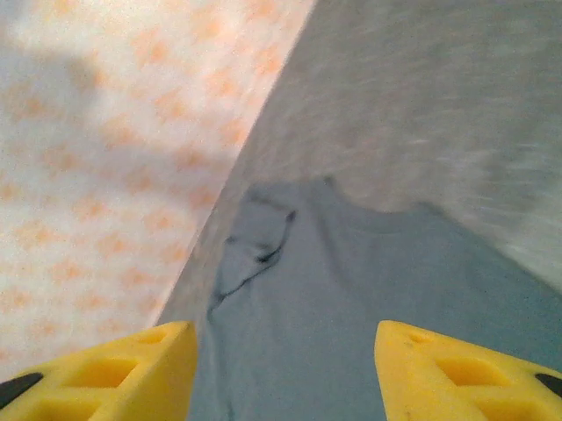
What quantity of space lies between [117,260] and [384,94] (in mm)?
566

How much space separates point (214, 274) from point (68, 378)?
23.42 inches

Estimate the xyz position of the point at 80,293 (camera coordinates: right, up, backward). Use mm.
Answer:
(-398, -167, -663)

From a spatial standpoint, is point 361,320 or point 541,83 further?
point 361,320

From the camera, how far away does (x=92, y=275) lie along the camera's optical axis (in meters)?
0.66

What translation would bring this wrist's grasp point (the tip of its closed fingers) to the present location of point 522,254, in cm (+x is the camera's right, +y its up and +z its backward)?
(20.9, -0.6, -20.5)

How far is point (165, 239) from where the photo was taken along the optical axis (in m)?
0.69

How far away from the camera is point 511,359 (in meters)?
0.07

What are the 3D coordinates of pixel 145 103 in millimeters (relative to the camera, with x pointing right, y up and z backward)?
(-222, 165, -544)

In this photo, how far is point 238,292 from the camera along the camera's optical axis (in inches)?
22.86

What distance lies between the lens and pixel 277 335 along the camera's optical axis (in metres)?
0.49

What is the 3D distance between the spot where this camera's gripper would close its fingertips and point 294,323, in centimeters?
40.2

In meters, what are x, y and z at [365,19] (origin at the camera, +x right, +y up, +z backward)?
(0.116, 0.270, -0.489)

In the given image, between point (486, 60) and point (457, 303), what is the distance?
25.0cm

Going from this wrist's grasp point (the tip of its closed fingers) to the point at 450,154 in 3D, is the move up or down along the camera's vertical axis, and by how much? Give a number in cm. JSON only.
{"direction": "up", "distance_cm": 9.1}

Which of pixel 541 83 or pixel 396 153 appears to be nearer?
pixel 541 83

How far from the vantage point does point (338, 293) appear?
1.417 feet

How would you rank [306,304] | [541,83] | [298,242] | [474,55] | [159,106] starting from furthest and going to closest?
[159,106]
[298,242]
[306,304]
[474,55]
[541,83]

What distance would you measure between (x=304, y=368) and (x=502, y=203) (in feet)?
1.01

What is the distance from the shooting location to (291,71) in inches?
23.32

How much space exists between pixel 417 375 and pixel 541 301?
291mm

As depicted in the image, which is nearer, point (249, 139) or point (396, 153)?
point (396, 153)

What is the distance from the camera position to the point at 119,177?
0.58m

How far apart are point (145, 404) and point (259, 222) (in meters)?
0.51

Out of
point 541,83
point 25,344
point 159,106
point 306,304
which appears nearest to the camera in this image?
point 541,83

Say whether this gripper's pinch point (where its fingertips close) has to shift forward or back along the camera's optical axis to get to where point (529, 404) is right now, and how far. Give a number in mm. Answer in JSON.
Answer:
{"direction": "back", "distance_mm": 37}

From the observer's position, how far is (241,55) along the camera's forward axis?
57.8cm
